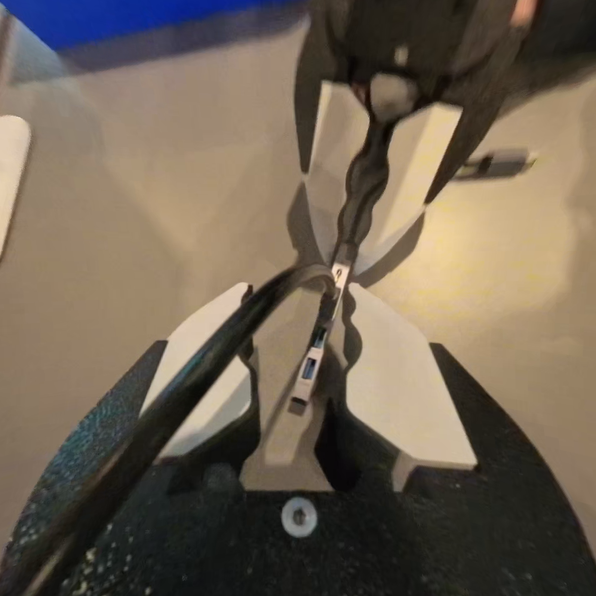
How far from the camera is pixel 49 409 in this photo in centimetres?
22.9

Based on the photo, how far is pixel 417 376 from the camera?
0.081 m

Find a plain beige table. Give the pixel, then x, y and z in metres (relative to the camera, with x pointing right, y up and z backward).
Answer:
(140, 189), at (-0.136, 0.092, -0.260)

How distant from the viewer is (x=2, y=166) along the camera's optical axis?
0.944ft

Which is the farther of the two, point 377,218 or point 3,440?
point 3,440

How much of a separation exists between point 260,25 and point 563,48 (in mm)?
233

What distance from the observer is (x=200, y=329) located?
3.85 inches

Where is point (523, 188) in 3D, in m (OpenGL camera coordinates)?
(0.151, 0.073, -0.206)

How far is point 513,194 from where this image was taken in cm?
20.6

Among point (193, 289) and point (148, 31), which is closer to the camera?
point (193, 289)

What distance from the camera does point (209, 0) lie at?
0.272m

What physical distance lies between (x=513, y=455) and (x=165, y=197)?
27.3cm

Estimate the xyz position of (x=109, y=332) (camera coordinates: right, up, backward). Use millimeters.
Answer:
(-149, -28, -236)

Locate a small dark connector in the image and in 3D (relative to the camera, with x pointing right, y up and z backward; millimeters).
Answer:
[495,163], at (131, 88, -204)

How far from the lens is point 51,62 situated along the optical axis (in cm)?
31.1

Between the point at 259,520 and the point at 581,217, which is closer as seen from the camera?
the point at 259,520

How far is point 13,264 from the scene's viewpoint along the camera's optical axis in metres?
0.266

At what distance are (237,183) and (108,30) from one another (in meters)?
0.216

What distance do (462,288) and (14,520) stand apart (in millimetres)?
358
